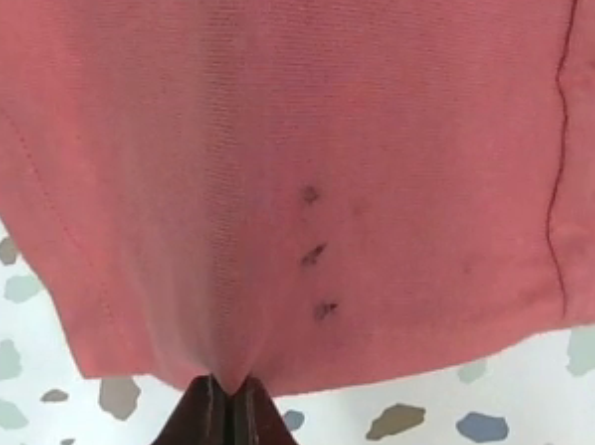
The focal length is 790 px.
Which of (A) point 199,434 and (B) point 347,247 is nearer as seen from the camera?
(A) point 199,434

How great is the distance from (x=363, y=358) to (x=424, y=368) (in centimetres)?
1.8

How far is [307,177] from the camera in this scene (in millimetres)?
180

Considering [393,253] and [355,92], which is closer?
[355,92]

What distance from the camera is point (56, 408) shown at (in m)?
0.23

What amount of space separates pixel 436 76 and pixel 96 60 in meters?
0.07

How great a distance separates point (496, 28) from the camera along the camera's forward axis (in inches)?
6.63

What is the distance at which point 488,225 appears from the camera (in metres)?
0.19

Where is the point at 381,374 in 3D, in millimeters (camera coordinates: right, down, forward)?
(23, 42, 213)

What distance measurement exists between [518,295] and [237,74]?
92mm

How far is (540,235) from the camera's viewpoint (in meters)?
0.20

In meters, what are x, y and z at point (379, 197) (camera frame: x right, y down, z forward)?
(0.019, -0.005, 0.186)

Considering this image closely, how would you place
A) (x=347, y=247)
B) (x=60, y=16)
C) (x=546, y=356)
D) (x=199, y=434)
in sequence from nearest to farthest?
(x=199, y=434) < (x=60, y=16) < (x=347, y=247) < (x=546, y=356)

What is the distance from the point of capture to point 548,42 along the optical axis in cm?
17.1

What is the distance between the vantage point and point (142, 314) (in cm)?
20.2

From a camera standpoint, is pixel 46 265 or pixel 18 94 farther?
pixel 46 265

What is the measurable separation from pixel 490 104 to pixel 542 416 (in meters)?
0.10

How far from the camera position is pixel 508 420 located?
229mm

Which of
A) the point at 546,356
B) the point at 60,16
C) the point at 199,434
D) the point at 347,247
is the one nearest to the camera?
the point at 199,434

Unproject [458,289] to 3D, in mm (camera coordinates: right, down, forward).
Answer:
(40, 17, 200)

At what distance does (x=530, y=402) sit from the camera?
0.741 ft

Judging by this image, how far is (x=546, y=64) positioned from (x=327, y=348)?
0.281 ft

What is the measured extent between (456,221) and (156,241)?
0.07 metres
